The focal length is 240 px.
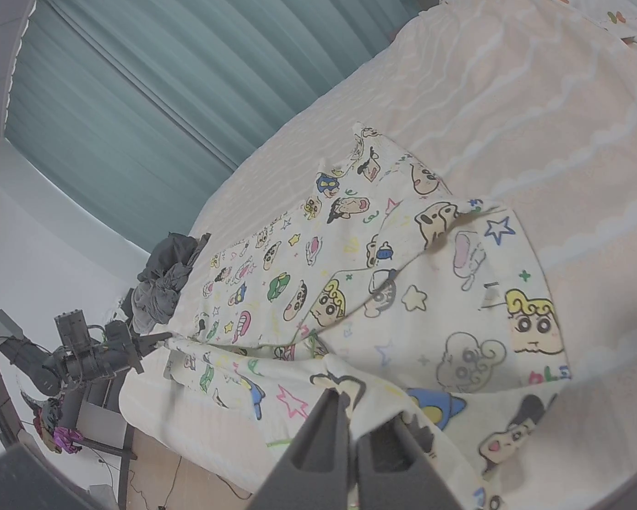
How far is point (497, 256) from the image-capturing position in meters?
0.142

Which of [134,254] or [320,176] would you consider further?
[134,254]

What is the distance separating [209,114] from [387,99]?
58.85 inches

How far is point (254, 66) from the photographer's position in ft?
4.034

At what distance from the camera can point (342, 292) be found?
22.9 cm

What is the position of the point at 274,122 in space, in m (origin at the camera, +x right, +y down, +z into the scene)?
(-0.314, -0.906, 1.508)

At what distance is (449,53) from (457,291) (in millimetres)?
413

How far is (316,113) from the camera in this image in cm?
89.4

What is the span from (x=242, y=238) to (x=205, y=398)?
367 millimetres

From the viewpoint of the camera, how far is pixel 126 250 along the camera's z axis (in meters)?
2.179

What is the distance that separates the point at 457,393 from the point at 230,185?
4.486ft

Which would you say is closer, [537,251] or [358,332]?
[537,251]

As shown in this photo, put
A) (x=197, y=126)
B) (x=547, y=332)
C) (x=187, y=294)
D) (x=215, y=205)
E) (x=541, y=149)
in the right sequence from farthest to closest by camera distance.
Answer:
(x=197, y=126)
(x=215, y=205)
(x=187, y=294)
(x=541, y=149)
(x=547, y=332)

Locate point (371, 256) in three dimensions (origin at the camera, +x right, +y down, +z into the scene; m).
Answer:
(0.054, 0.001, 0.238)

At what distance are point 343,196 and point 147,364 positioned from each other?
0.833 m

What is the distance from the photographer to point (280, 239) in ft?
1.355

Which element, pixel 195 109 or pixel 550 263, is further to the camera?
pixel 195 109

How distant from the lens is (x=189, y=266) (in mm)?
844

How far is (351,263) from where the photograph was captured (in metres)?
0.251

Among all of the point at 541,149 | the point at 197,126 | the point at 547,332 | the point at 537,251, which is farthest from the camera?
the point at 197,126

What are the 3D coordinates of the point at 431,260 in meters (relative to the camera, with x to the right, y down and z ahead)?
(0.095, 0.005, 0.186)

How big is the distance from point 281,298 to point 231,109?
163.2cm

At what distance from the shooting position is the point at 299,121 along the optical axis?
40.39 inches
